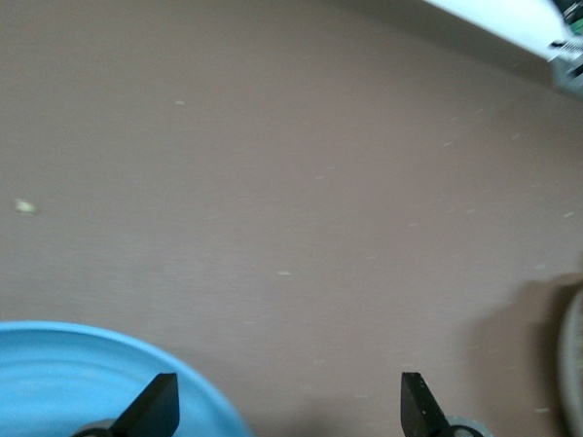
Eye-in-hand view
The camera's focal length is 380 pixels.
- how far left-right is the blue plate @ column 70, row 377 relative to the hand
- The arm's lateral step to align the jaws with the blue plate @ column 70, row 377 is 3.5 inches to the left.
